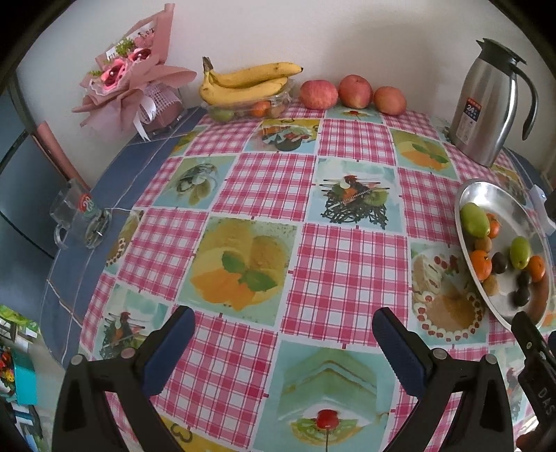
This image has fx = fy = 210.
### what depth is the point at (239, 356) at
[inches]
7.0 inches

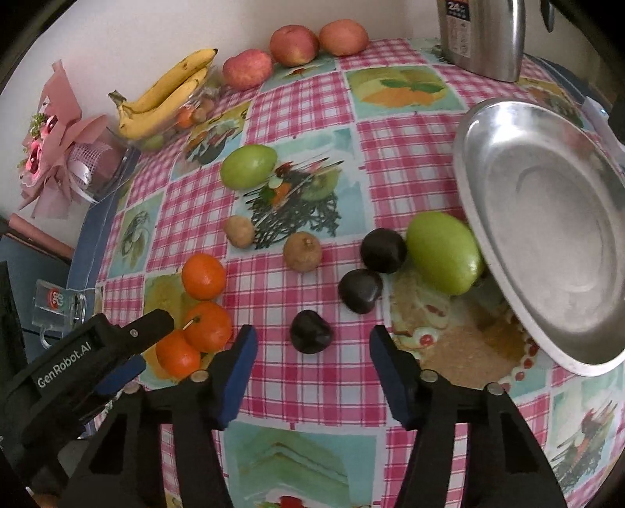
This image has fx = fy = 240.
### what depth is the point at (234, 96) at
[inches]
11.9 inches

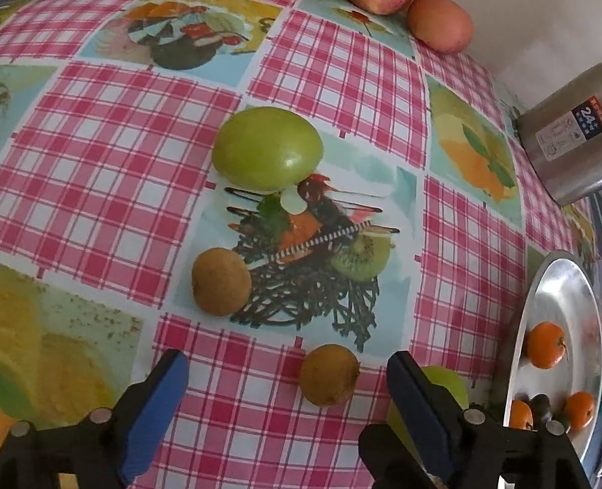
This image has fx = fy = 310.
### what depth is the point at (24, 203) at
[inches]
4.1 inches

